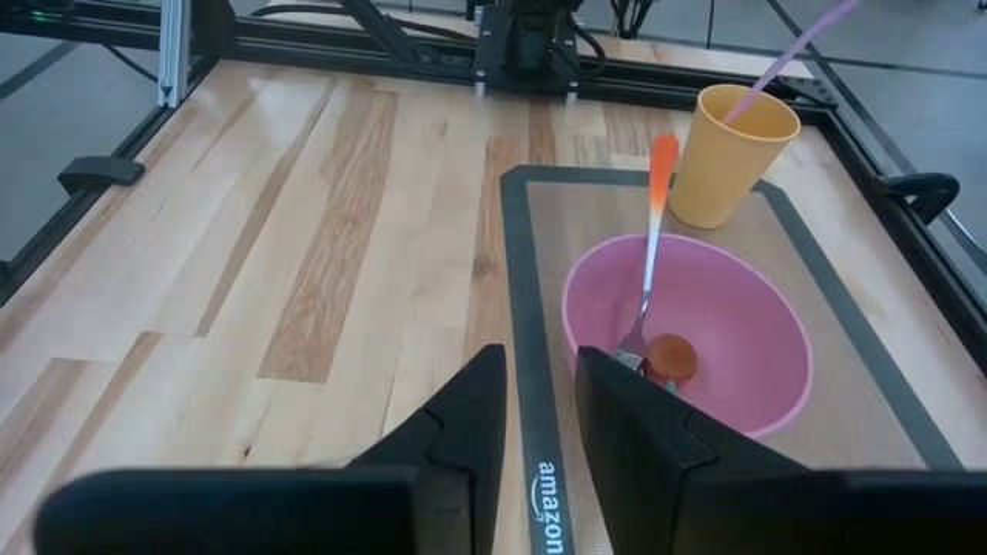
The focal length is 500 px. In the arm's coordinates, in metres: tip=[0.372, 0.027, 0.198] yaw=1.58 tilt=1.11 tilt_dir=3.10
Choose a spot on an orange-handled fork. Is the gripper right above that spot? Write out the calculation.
Orange-handled fork: pixel (656, 232)
Where the gripper would land: below the image
Gap right in the image: about 0.112 m
Gap up in the image: about 0.195 m
Image right, in the arm's axes = (cos(yaw), sin(yaw)) = (cos(1.58), sin(1.58)) = (-0.009, 1.000)
Image up, in the arm's axes = (-sin(yaw), cos(yaw)) = (-1.000, -0.009)
Move = gap right * image right + gap up * image up = 0.112 * (-0.009, 1.000) + 0.195 * (-1.000, -0.009) = (-0.196, 0.110) m
Goal = tip + move = (0.372, 0.027) + (-0.196, 0.110) = (0.176, 0.137) m
Distance to move = sqrt((-0.196)^2 + 0.110^2) = 0.225 m
Lined up (within 0.02 m)? 0.225 >= 0.02, so no
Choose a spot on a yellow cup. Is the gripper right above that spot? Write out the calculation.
Yellow cup: pixel (739, 154)
Where the gripper would land: below the image
Gap right in the image: about 0.194 m
Gap up in the image: about 0.280 m
Image right, in the arm's axes = (cos(yaw), sin(yaw)) = (cos(1.58), sin(1.58)) = (-0.009, 1.000)
Image up, in the arm's axes = (-sin(yaw), cos(yaw)) = (-1.000, -0.009)
Move = gap right * image right + gap up * image up = 0.194 * (-0.009, 1.000) + 0.280 * (-1.000, -0.009) = (-0.282, 0.191) m
Goal = tip + move = (0.372, 0.027) + (-0.282, 0.191) = (0.090, 0.218) m
Distance to move = sqrt((-0.282)^2 + 0.191^2) = 0.341 m
Lined up (within 0.02 m)? 0.341 >= 0.02, so no
